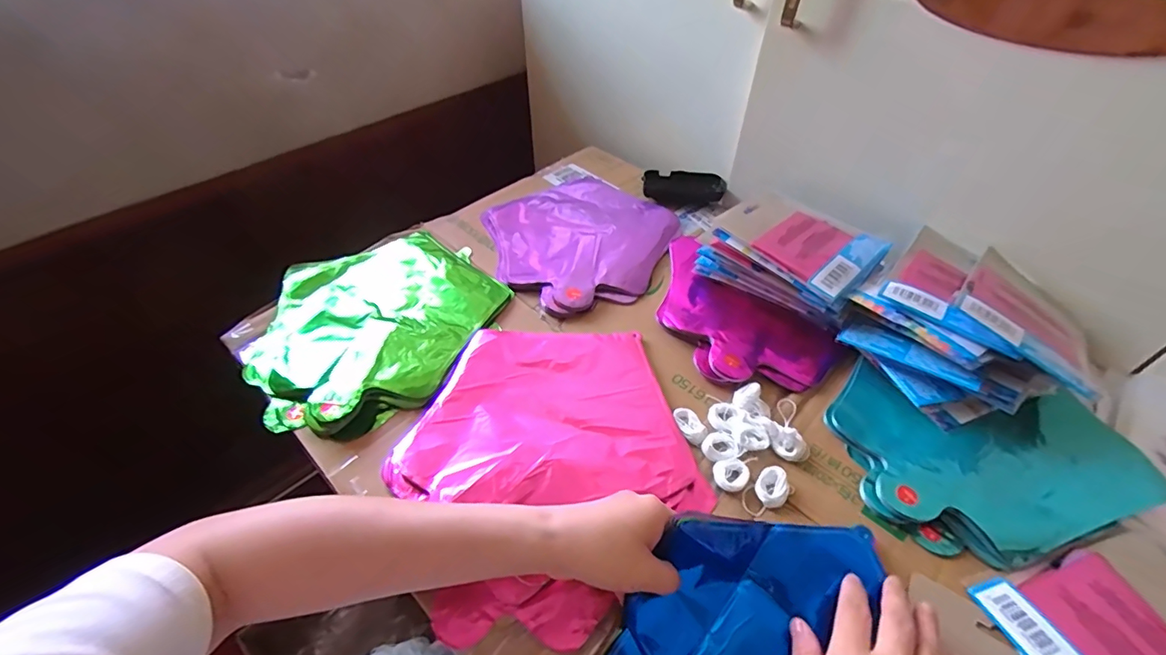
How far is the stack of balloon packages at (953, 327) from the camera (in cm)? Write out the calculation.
Edge pixels: (912, 240), (1097, 400)
True size ≈ 22.8 cm
Size in the image = √((1097 − 912)² + (400 − 240)²) = 245 px
Focal length ≈ 500 px
Depth = focal length × true size ÷ size in the image = 500 × 22.8 ÷ 245 = 46.5 cm
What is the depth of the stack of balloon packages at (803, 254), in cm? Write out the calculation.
Edge pixels: (712, 221), (864, 283)
True size ≈ 17.7 cm
Size in the image = √((864 − 712)² + (283 − 221)²) = 164 px
Depth = focal length × true size ÷ size in the image = 500 × 17.7 ÷ 164 = 54.0 cm
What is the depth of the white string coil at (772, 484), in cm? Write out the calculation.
Edge pixels: (772, 465), (772, 509)
True size ≈ 3.5 cm
Size in the image = 509 − 465 = 44 px
Depth = focal length × true size ÷ size in the image = 500 × 3.5 ÷ 44 = 39.8 cm
